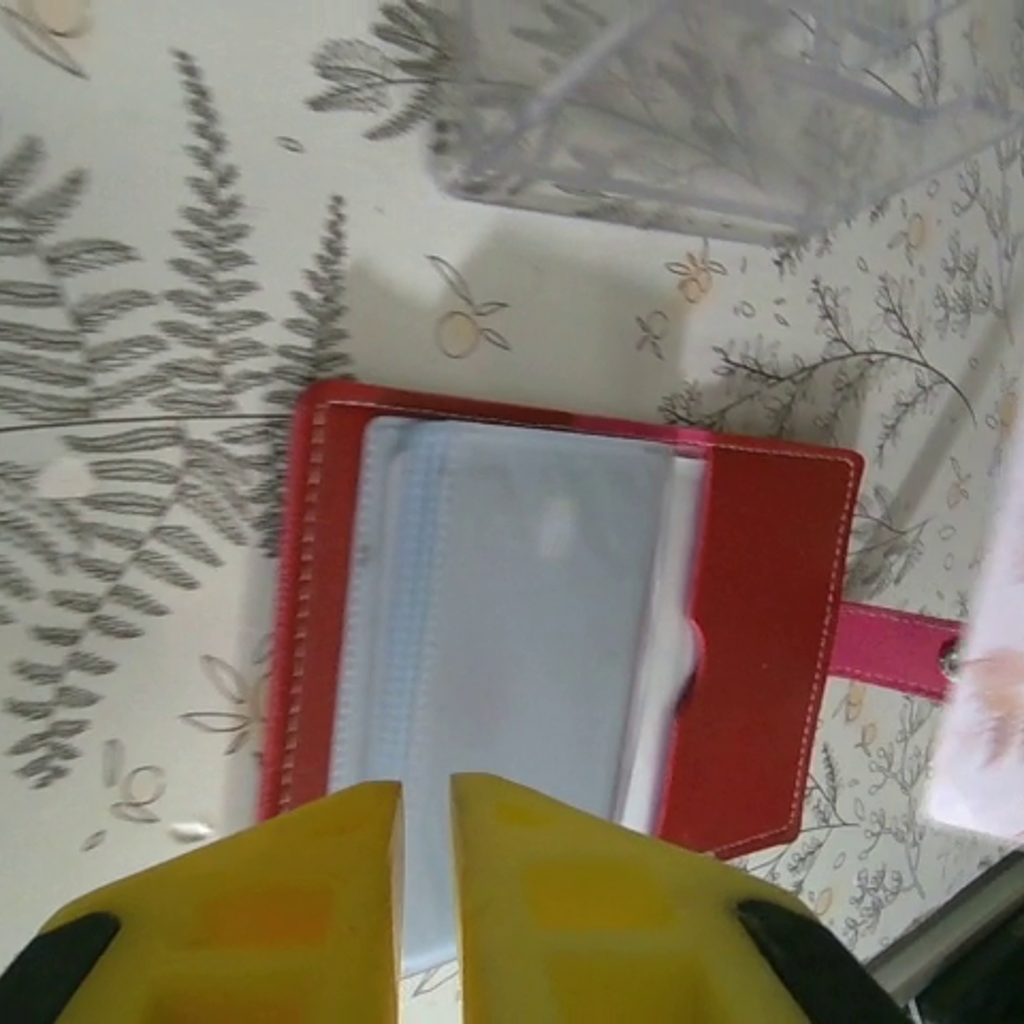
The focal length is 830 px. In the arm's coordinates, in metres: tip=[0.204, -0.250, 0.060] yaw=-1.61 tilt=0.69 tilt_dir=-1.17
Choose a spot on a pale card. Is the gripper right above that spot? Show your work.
Pale card: pixel (1020, 619)
Where the gripper would land: (266, 705)
Gap right in the picture ≈ 0.099 m
Gap up in the picture ≈ 0.010 m
Picture right, in the arm's axes = (cos(yaw), sin(yaw)) = (cos(-1.61), sin(-1.61)) = (-0.039, -0.999)
Picture up, in the arm's axes = (-sin(yaw), cos(yaw)) = (0.999, -0.039)
Move = gap right * picture right + gap up * picture up = 0.099 * (-0.039, -0.999) + 0.010 * (0.999, -0.039) = (0.006, -0.099) m
New position = tip + move = (0.204, -0.250) + (0.006, -0.099) = (0.210, -0.349) m
Length of the move = sqrt(0.006^2 + (-0.099)^2) = 0.099 m
Lined up (within 0.02 m)? 0.099 >= 0.02, so no
